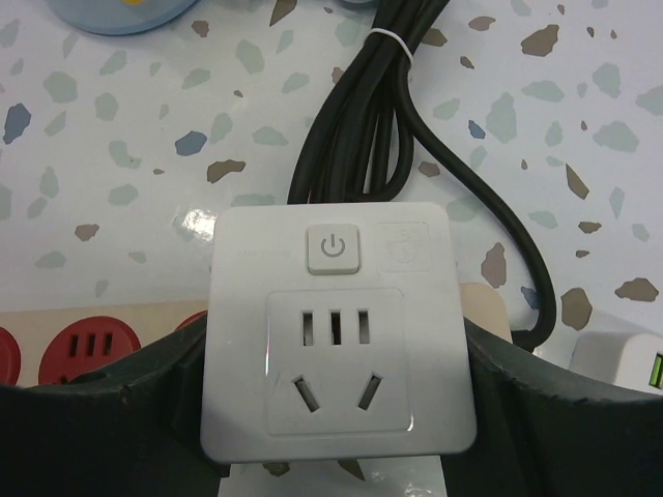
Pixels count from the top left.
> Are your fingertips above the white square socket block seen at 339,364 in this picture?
yes
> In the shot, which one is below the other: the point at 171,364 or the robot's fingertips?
the point at 171,364
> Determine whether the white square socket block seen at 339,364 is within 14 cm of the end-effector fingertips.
yes
